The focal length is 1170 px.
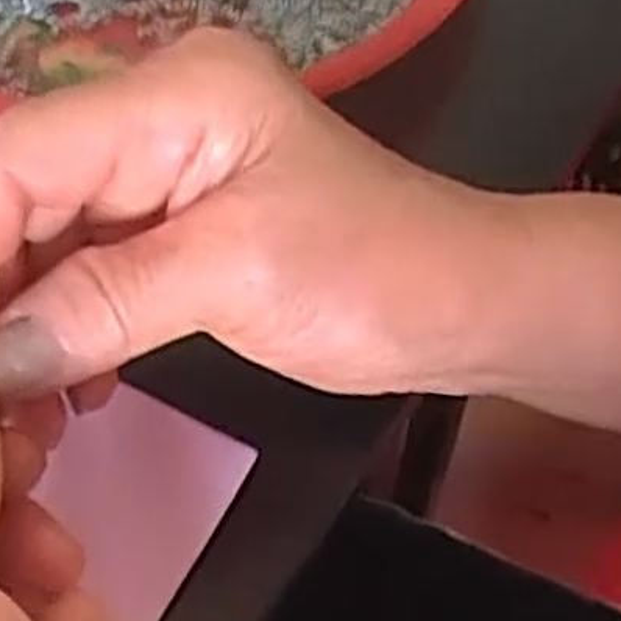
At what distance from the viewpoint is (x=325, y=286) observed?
0.232 metres

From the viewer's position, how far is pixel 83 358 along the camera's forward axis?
0.238 m

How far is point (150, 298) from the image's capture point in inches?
9.13

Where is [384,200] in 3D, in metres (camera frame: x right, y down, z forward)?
(0.015, -0.022, 0.239)

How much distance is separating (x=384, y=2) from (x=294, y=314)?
0.181m

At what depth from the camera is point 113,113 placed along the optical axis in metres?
0.226

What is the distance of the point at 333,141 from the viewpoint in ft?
0.773

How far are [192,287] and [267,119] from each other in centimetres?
3.6

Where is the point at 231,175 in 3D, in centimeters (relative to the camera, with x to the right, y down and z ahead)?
(-1.6, -2.7, 23.0)

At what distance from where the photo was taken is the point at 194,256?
227 mm

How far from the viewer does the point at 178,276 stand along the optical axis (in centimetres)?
22.9

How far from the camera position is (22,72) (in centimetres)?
36.9

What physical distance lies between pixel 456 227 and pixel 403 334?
0.085 feet

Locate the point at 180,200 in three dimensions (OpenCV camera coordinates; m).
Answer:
(-0.027, -0.022, 0.236)

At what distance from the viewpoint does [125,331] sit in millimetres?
234

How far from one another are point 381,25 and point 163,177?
0.168 meters
